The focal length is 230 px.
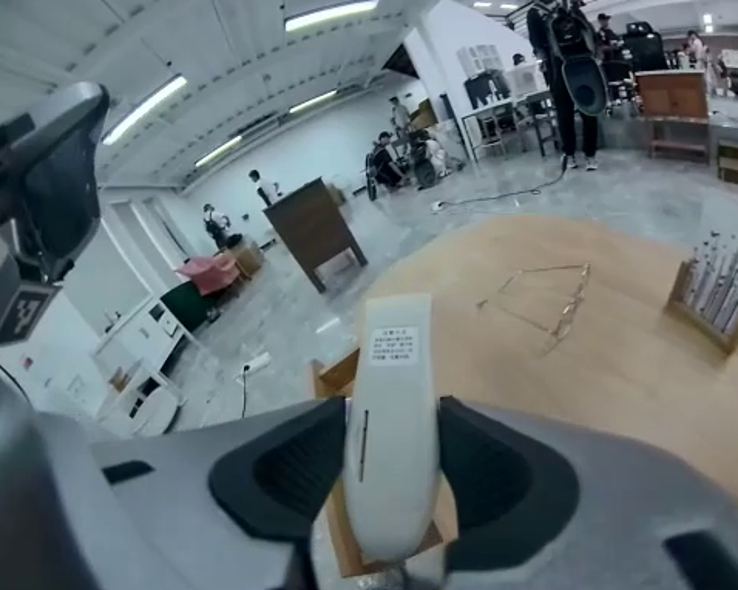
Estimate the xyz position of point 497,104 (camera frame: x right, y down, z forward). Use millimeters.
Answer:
(1641, -2503, 2208)

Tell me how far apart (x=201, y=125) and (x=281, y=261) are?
3104 mm

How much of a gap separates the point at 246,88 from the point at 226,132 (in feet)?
4.382

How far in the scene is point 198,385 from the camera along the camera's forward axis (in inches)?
63.29

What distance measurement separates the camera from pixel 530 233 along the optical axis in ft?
1.295

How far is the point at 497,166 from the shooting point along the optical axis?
97.47 inches

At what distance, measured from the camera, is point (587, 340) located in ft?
0.652

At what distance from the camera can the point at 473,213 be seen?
169.6 centimetres

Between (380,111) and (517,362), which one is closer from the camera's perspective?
(517,362)

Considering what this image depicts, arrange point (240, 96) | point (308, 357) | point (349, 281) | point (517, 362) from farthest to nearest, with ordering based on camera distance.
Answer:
1. point (240, 96)
2. point (349, 281)
3. point (308, 357)
4. point (517, 362)

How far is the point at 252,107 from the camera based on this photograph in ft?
12.023

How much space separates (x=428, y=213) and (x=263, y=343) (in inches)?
73.30

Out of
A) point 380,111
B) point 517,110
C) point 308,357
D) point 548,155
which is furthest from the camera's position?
point 380,111

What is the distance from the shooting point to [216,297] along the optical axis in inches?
136.24

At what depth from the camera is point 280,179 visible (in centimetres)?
511.0

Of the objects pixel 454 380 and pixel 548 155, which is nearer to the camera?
pixel 454 380

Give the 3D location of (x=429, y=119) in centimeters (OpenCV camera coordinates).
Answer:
(115.3, -348.6, 380.7)

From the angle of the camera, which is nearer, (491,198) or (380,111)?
(491,198)

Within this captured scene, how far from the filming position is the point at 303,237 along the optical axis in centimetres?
162.3

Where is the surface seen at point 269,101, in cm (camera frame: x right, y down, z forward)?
(-215.1, -394.6, 376.2)

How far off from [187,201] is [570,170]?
23.910 feet

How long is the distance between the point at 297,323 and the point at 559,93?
9.857 feet

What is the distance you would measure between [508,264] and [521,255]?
0.035 meters
